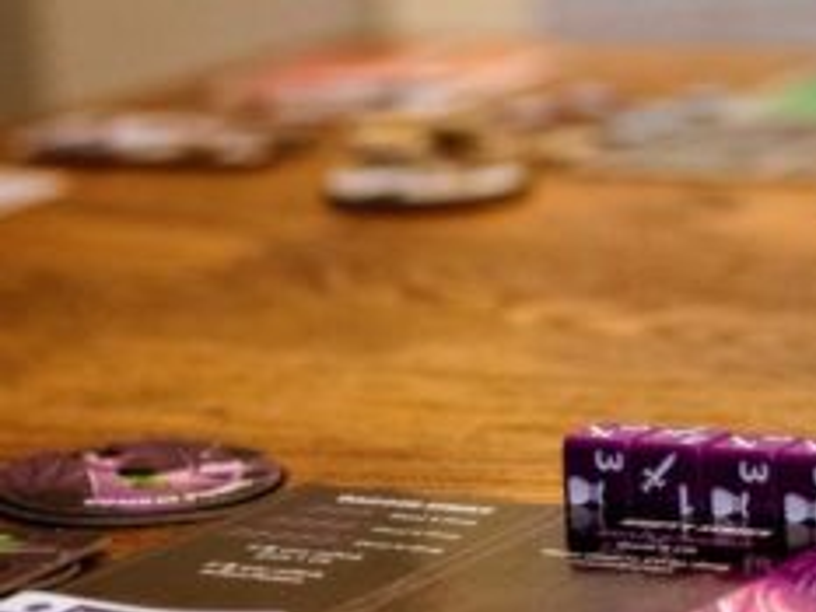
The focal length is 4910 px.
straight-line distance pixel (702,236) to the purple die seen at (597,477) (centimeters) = 33.1
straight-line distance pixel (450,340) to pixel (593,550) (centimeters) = 23.2
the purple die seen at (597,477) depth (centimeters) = 93.3
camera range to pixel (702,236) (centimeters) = 125.8
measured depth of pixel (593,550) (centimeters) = 91.5
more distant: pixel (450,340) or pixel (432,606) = pixel (450,340)
